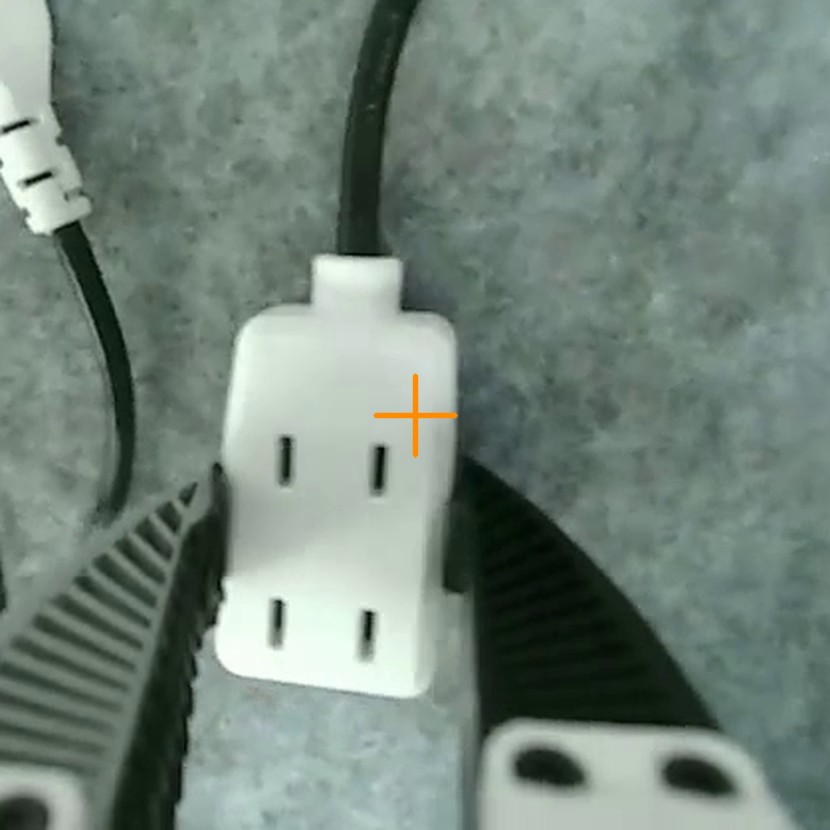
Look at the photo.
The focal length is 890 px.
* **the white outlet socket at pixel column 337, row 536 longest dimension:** 55 mm
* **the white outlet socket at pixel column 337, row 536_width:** 29 mm
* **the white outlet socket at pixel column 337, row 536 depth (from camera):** 113 mm
